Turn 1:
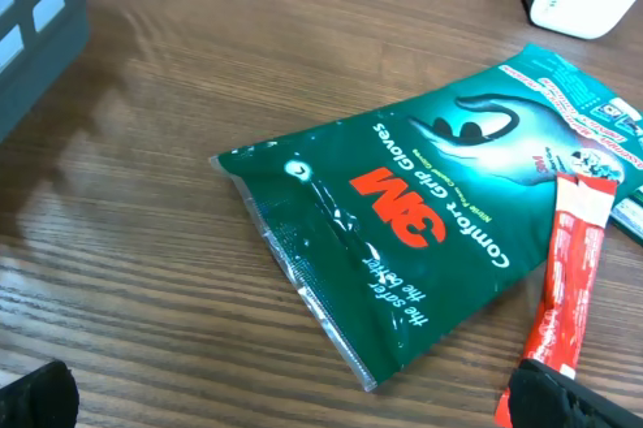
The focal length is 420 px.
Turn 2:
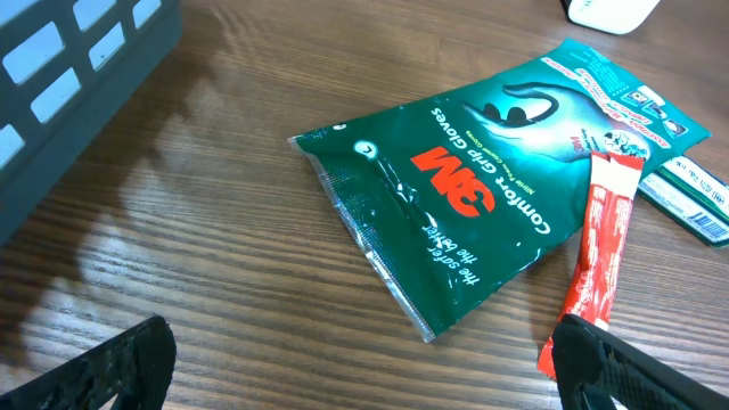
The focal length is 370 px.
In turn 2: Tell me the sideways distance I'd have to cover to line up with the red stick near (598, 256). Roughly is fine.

right by 5 inches

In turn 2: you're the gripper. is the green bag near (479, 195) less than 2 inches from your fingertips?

no

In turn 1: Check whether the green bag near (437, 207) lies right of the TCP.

yes

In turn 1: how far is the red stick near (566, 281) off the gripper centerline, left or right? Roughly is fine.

right by 5 inches

